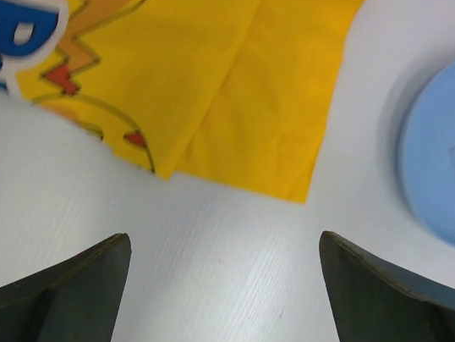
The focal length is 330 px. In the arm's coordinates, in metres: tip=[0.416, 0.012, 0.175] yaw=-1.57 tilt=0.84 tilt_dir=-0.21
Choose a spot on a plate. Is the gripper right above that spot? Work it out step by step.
Plate: at (443, 141)
Where the gripper would land: (187, 210)
Error right in the picture: about 0.266 m
Error up in the picture: about 0.066 m
Picture right, in the arm's axes = (cos(yaw), sin(yaw)) = (cos(-1.57), sin(-1.57)) = (0.001, -1.000)
Picture up, in the arm's axes = (-sin(yaw), cos(yaw)) = (1.000, 0.001)
Move = error right * picture right + error up * picture up = 0.266 * (0.001, -1.000) + 0.066 * (1.000, 0.001) = (0.066, -0.266) m
New position = tip + move = (0.416, 0.012) + (0.066, -0.266) = (0.482, -0.254) m
Distance to move = sqrt(0.066^2 + (-0.266)^2) = 0.274 m
Lined up (within 0.02 m)? 0.274 >= 0.02, so no
